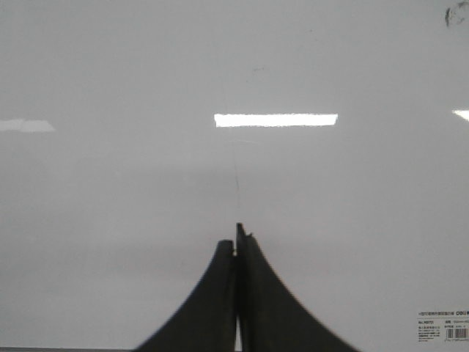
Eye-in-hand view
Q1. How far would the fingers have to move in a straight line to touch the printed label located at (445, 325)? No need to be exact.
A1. 0.28 metres

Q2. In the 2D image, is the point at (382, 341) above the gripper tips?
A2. no

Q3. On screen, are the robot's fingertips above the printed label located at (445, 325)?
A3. yes

